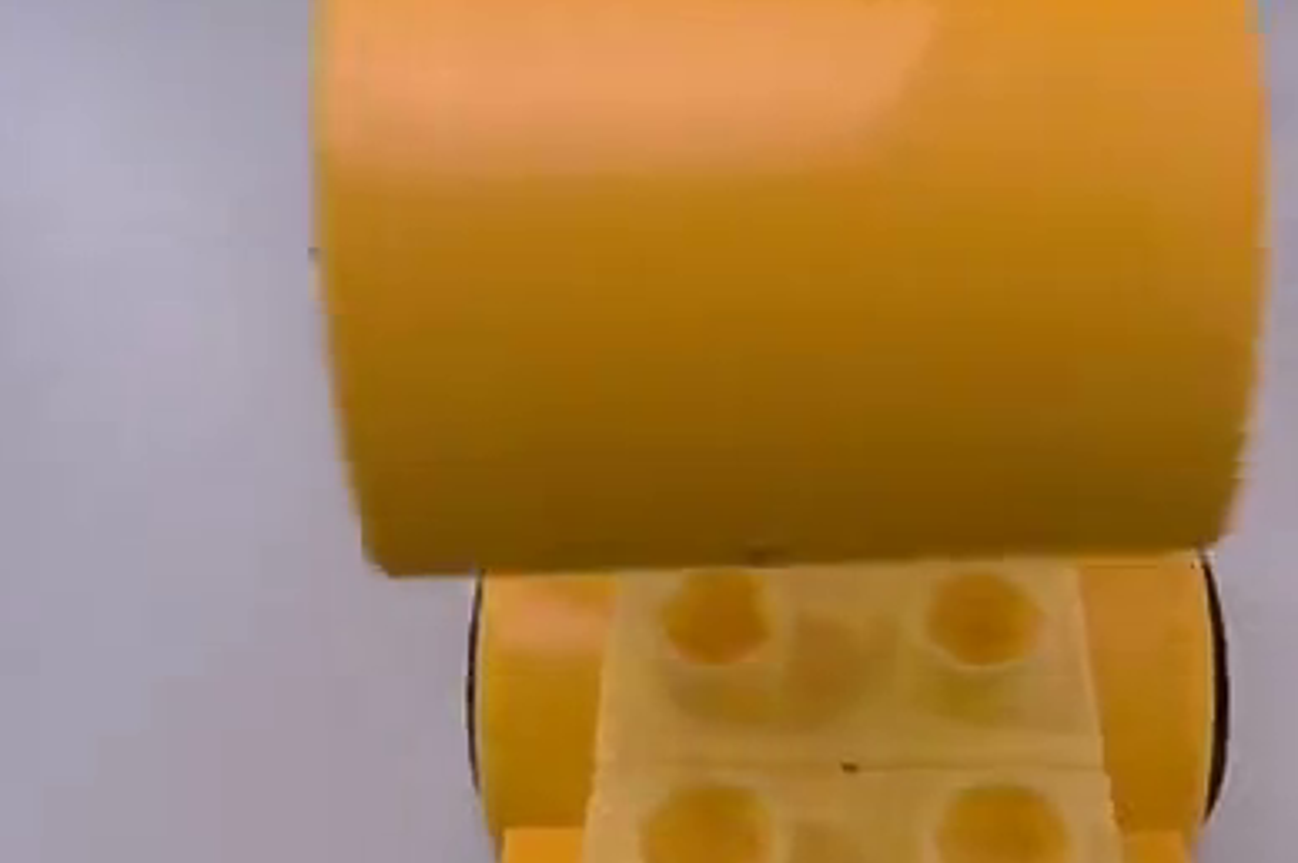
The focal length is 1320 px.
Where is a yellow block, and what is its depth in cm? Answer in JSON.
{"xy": [787, 135], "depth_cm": 4.4}
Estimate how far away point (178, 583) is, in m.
0.14
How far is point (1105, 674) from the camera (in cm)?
9.7
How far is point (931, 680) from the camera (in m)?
0.08
